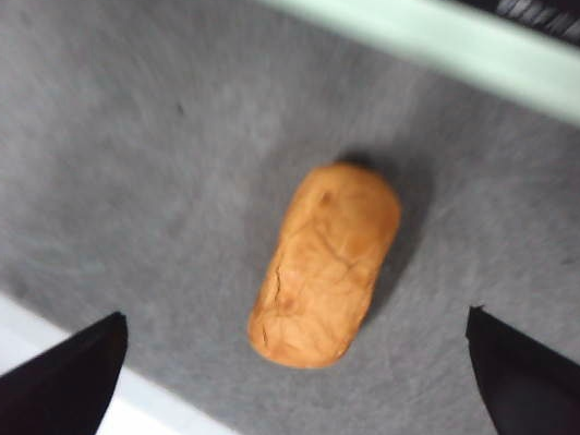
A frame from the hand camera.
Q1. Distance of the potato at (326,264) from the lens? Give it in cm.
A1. 19.6 centimeters.

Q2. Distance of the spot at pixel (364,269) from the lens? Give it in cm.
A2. 19.5 centimeters.

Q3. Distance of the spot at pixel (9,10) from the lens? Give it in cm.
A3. 28.2 centimeters.

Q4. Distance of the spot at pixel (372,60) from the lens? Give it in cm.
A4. 23.5 centimeters.

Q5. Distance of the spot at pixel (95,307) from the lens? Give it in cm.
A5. 27.9 centimeters.

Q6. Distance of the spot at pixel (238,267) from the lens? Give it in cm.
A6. 25.7 centimeters.

